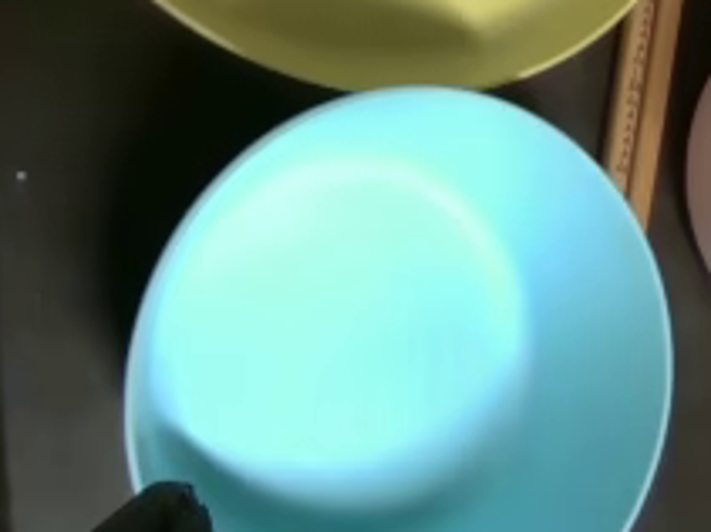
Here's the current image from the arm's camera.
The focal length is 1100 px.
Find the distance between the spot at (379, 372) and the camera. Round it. 27 centimeters
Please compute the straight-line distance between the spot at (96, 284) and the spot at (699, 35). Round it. 18 centimeters
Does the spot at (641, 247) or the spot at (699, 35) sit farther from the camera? the spot at (699, 35)
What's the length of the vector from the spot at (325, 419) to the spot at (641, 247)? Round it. 8 centimeters
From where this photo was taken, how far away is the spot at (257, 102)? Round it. 25 centimeters
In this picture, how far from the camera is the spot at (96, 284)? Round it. 24 centimeters
